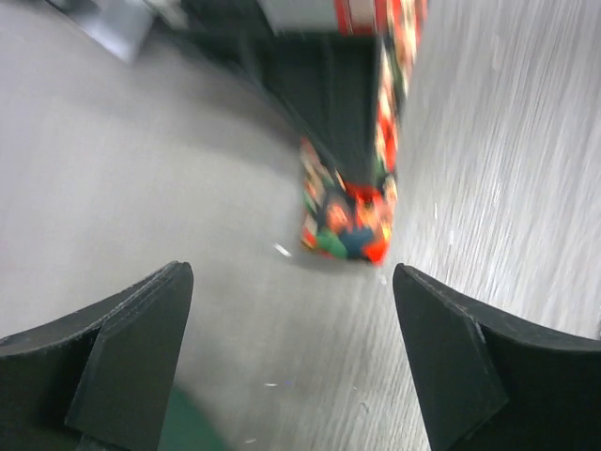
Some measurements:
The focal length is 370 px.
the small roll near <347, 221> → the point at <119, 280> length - 154 mm.
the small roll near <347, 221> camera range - 215 mm.
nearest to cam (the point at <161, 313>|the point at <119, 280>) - The point at <161, 313>.
